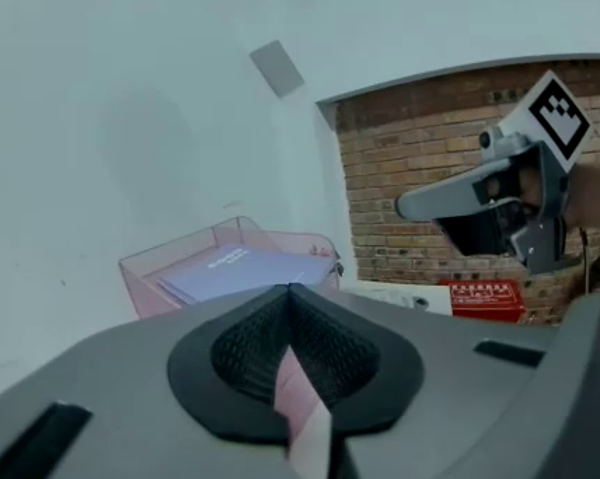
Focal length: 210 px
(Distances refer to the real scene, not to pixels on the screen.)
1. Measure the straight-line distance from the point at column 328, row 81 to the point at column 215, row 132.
about 491 mm
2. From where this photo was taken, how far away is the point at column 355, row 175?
about 920 mm
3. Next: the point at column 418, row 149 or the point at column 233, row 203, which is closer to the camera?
the point at column 233, row 203
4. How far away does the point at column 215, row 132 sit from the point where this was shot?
about 525 mm
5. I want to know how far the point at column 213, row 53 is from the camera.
about 464 mm
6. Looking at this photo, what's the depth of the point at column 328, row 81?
about 661 mm
